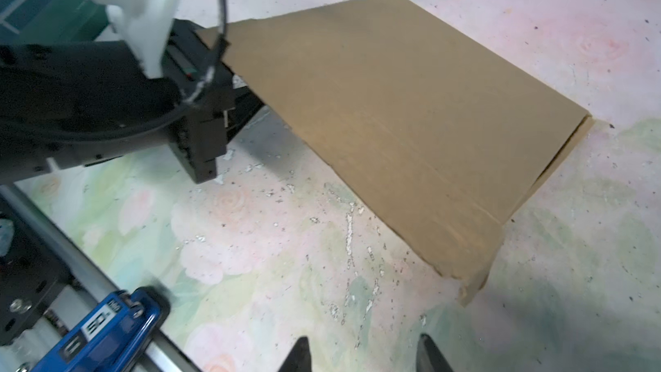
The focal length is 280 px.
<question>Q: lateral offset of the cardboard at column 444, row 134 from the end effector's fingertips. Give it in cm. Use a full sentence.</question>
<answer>The lateral shift required before the jaws line up with the cardboard at column 444, row 134 is 5.0 cm to the right.</answer>
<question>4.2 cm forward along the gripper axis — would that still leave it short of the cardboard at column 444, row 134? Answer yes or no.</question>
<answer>yes</answer>
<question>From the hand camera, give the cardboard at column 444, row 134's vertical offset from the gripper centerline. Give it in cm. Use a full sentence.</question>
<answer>Aligning the fingers with the cardboard at column 444, row 134, as seen in the wrist camera, takes a vertical move of 4.4 cm up.</answer>
